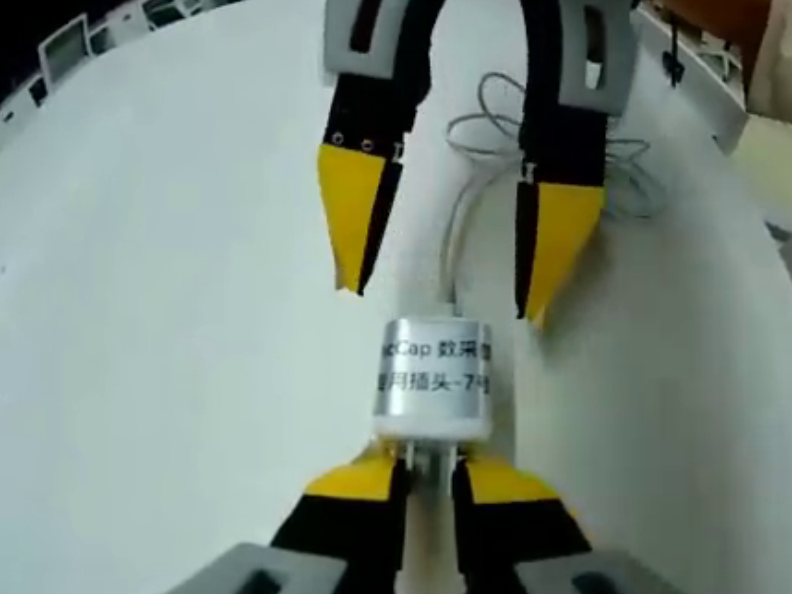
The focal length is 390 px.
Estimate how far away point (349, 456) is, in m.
0.13
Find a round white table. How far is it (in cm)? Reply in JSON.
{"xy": [135, 279], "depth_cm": 18.5}
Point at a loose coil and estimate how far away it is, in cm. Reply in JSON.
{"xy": [484, 137], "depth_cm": 23.2}
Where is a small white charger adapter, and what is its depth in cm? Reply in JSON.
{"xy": [434, 380], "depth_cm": 10.4}
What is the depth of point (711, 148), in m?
0.23
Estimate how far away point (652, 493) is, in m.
0.11
